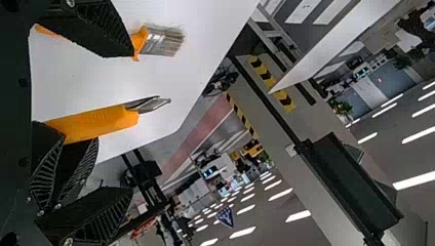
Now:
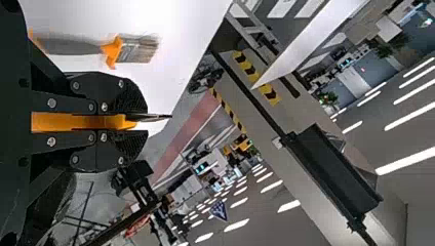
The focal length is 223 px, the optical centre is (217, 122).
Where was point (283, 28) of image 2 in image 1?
[301, 34]
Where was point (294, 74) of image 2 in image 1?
[310, 81]
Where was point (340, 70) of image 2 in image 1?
[355, 79]
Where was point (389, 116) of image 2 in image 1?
[406, 129]
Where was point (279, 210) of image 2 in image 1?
[287, 220]
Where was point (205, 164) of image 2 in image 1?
[214, 168]
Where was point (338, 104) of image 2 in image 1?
[352, 114]
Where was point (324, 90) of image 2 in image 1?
[338, 99]
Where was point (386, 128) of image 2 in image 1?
[403, 141]
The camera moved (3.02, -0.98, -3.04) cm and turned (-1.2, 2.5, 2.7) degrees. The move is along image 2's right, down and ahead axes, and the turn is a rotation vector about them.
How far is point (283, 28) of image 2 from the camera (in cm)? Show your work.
In image 1: (301, 34)
Lens distortion: small
Corrected for the turn = (301, 34) rotated by (1.2, -2.5, -2.7) degrees = (286, 26)
Shift in x = 286 - 283 = 3 px, too small to triangulate
Depth ≈ 303.0 cm
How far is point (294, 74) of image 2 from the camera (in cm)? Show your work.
In image 1: (310, 81)
Lens distortion: small
Corrected for the turn = (310, 81) rotated by (1.2, -2.5, -2.7) degrees = (297, 73)
Shift in x = 297 - 294 = 3 px, too small to triangulate
Depth ≈ 268.4 cm
